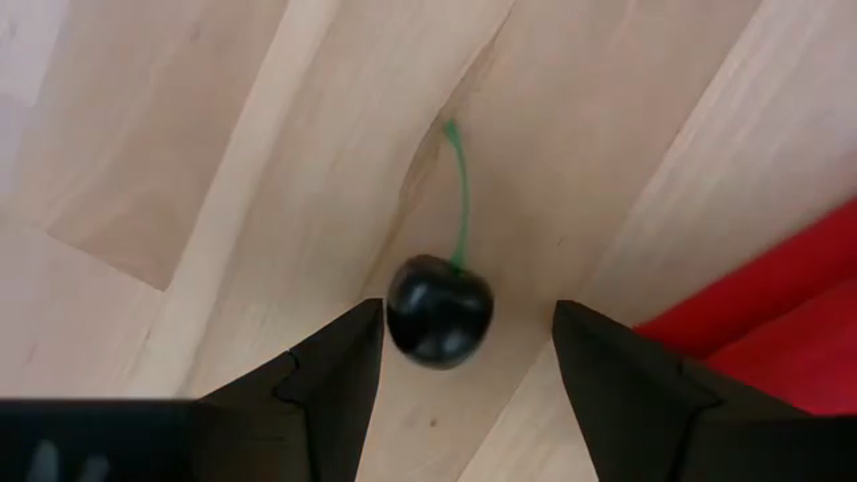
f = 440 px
<question>Measure how far the red block @ (789, 308) is from the gripper's fingertips. Use inches.</question>
<answer>2.7 inches</answer>
<question>What is the vertical displacement of the black cherry @ (439, 312) from the gripper axis in the end effector's frame? Use inches.</question>
<answer>0.3 inches up</answer>
<question>Give the lateral move that would center the gripper on the black cherry @ (439, 312). Use inches.</question>
<answer>0.3 inches to the left</answer>
